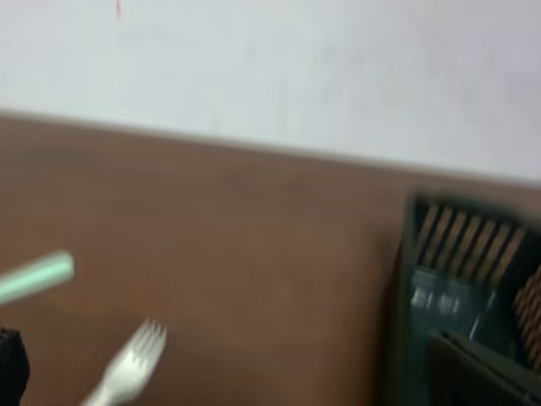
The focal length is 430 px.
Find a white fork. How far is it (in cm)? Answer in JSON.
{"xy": [132, 364], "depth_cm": 30.9}
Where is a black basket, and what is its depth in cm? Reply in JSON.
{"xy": [487, 279], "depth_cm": 38.5}
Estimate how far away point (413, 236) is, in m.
0.34
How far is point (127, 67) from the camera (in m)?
0.58
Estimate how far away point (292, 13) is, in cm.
52.2
